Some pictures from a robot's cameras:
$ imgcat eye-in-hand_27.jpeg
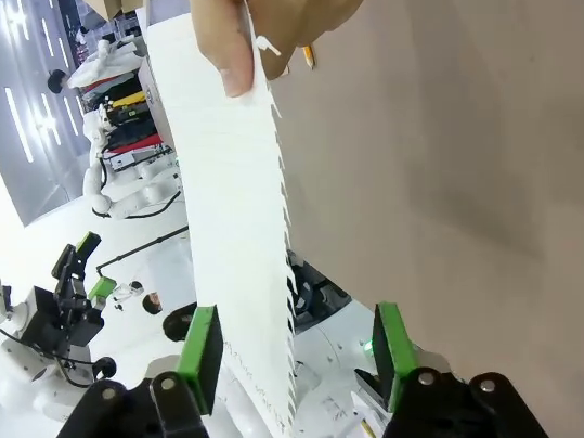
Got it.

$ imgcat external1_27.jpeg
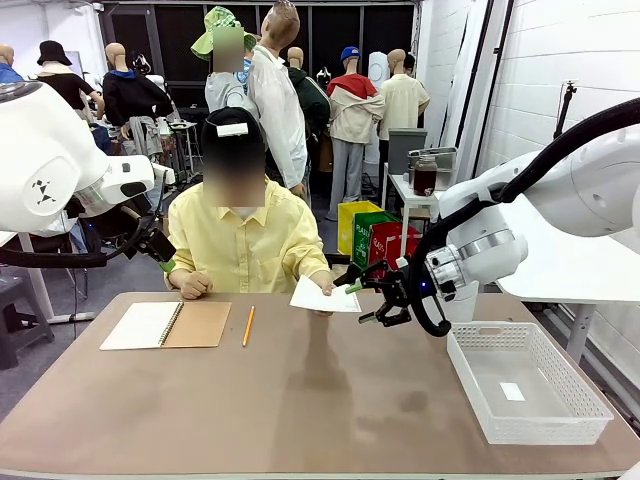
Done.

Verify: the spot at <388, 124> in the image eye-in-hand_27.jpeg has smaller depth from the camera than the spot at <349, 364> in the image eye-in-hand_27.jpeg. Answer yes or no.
yes
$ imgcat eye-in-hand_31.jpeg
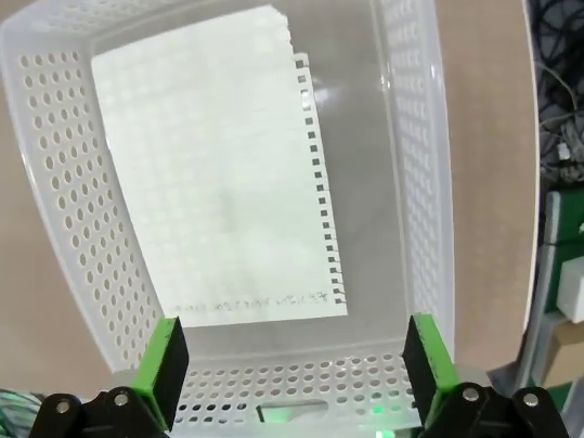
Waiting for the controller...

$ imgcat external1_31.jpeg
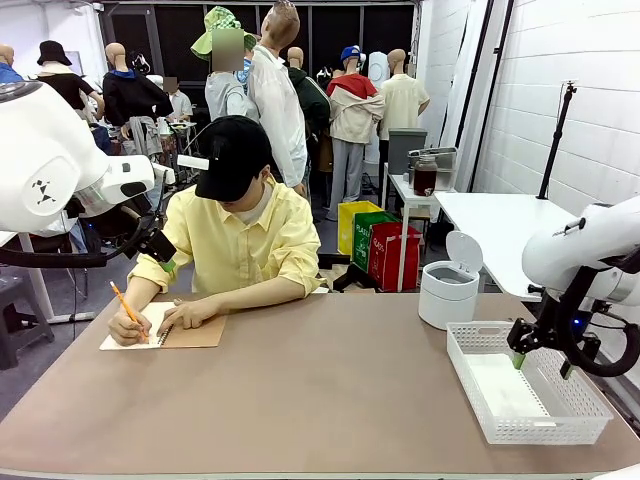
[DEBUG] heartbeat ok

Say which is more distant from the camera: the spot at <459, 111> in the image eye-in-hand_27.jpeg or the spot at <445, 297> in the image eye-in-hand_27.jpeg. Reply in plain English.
The spot at <445, 297> in the image eye-in-hand_27.jpeg is farther.
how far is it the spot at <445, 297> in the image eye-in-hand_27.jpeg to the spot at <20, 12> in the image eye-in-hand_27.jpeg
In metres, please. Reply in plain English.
Around 5.018 meters, point to point.
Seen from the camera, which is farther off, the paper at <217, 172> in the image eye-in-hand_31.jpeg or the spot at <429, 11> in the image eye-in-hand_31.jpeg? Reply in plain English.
That would be the paper at <217, 172> in the image eye-in-hand_31.jpeg.
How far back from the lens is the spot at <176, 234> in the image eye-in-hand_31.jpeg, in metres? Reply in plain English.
0.267 meters from the camera.
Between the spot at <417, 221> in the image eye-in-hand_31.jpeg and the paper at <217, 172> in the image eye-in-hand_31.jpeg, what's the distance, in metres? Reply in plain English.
Roughly 0.127 meters.
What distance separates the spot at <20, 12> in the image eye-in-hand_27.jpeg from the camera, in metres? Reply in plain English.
The camera is 3.275 meters from the spot at <20, 12> in the image eye-in-hand_27.jpeg.
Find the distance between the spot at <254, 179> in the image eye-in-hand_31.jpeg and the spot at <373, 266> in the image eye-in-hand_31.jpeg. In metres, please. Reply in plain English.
That's roughly 0.099 meters.
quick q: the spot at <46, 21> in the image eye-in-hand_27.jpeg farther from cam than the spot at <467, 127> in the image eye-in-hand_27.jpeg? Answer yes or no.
yes
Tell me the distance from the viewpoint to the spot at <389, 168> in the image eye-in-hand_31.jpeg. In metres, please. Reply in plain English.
It's 0.238 meters away.
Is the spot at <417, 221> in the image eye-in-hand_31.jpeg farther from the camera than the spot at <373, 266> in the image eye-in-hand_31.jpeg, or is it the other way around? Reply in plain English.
The spot at <373, 266> in the image eye-in-hand_31.jpeg is further.
